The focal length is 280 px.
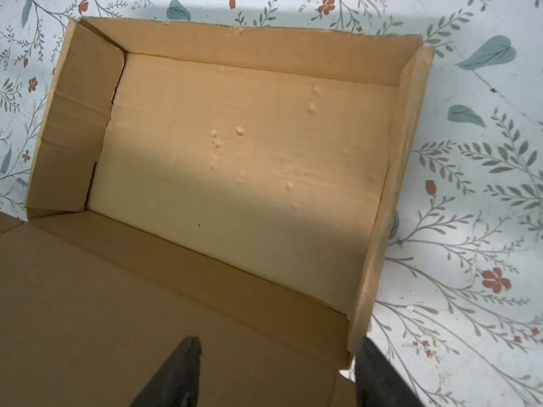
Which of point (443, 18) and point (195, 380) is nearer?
point (195, 380)

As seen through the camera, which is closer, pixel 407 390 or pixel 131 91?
pixel 407 390

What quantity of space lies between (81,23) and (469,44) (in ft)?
1.00

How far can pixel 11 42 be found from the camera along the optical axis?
0.35 m

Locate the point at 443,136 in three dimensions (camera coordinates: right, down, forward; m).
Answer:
(0.114, -0.042, 0.183)

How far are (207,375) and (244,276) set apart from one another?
0.08m

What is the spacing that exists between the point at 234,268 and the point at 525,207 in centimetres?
20.0

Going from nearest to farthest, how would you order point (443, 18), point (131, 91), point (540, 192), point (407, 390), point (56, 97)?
point (407, 390) → point (540, 192) → point (443, 18) → point (56, 97) → point (131, 91)

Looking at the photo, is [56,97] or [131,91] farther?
[131,91]

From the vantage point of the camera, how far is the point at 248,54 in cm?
21.1

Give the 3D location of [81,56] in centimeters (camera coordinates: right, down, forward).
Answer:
(-16.7, -12.2, 24.6)

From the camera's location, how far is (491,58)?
0.573ft

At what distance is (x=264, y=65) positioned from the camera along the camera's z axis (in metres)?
0.22

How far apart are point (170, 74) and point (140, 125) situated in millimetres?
54

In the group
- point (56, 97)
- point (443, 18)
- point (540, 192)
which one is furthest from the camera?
point (56, 97)

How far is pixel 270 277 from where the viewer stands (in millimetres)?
220

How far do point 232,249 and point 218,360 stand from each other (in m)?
0.09

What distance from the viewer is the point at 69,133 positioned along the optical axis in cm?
25.6

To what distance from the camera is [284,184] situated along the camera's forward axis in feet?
0.71

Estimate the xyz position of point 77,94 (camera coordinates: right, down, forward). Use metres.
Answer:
(-0.174, -0.092, 0.253)

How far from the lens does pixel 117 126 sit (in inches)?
10.93

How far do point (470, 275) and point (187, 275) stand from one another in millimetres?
192

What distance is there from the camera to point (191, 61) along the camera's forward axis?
24.9cm
